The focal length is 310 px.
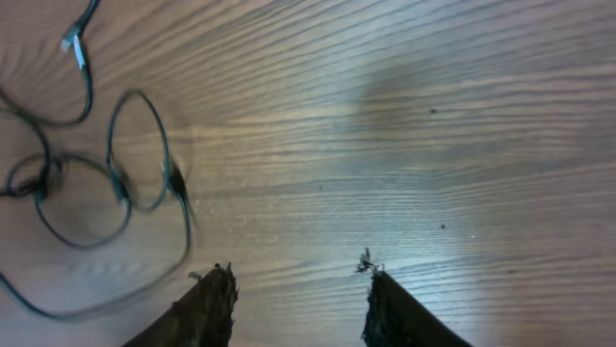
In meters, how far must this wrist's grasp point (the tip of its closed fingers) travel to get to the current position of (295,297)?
0.290

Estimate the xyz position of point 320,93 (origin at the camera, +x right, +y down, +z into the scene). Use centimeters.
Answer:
(1.4, -7.1, 28.3)

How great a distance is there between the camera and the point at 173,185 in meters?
0.355

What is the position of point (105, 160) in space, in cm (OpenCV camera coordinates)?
(-23.8, -1.4, 36.9)

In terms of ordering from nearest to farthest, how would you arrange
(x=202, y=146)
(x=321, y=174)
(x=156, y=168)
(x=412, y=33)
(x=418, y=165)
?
(x=412, y=33)
(x=418, y=165)
(x=321, y=174)
(x=202, y=146)
(x=156, y=168)

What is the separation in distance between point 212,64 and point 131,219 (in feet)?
0.739

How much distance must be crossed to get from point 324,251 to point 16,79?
41.0cm

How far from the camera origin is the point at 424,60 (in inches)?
9.98

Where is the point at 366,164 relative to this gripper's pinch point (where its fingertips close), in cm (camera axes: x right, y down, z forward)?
(5.7, -4.2, 19.8)

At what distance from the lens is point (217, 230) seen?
0.360 m

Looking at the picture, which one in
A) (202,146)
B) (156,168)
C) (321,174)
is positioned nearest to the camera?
(321,174)

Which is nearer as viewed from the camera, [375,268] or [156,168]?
[375,268]

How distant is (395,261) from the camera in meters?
0.317

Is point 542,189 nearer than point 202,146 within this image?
Yes

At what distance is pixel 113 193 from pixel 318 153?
265 millimetres

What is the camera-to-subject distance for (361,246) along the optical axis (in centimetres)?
32.1

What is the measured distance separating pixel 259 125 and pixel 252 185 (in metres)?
0.065

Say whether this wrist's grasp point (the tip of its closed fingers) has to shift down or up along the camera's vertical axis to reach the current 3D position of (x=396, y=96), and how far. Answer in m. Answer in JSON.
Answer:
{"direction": "up", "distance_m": 0.099}

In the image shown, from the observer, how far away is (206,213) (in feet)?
1.168

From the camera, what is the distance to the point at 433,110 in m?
0.264

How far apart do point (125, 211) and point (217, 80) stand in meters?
0.212

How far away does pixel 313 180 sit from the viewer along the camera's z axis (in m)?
0.311

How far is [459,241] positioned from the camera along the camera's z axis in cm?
29.3

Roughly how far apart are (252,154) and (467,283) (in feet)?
0.815

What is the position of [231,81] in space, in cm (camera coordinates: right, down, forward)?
(-7.1, -8.7, 30.0)

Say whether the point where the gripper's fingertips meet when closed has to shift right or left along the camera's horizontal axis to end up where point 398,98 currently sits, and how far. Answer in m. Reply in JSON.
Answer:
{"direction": "right", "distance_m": 0.081}

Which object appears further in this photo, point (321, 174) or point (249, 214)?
point (249, 214)
